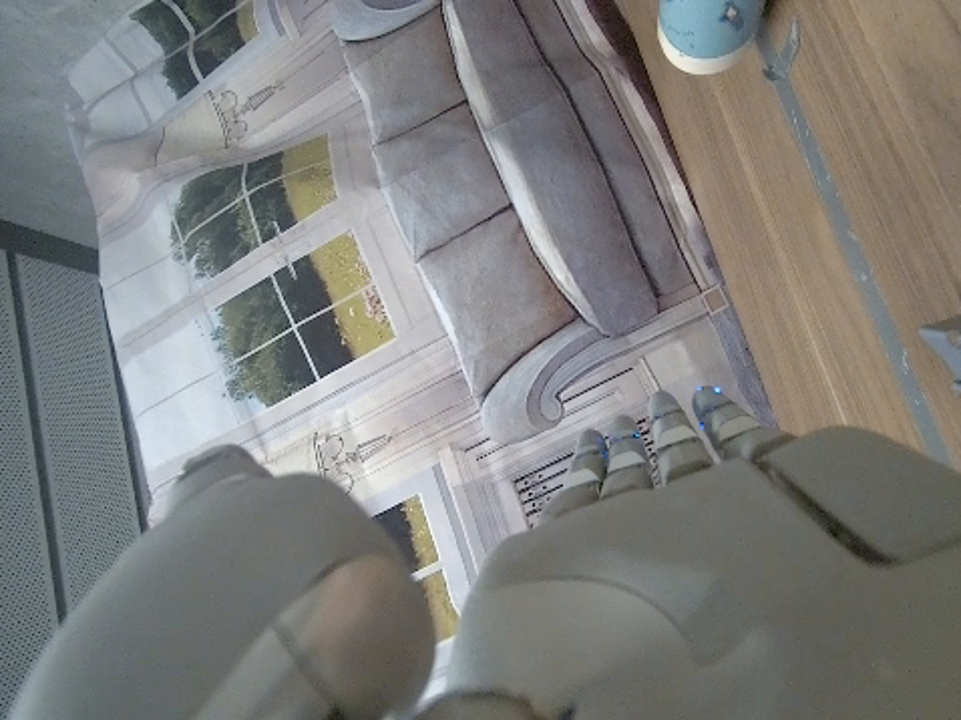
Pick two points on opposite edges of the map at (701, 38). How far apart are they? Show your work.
Physical size ≈ 5.8 cm
Endpoints: (658, 38), (754, 38)
Size in the image = 754 − 658 = 96 px
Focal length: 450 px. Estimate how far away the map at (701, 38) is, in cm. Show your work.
Depth = focal length × physical size ÷ size in the image = 450 × 5.8 ÷ 96 = 27.2 cm
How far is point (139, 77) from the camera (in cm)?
80.3
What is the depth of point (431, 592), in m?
0.584
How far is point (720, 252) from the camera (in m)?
0.538
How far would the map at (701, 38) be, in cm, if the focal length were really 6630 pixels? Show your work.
Depth = focal length × physical size ÷ size in the image = 6630 × 5.8 ÷ 96 = 400.6 cm
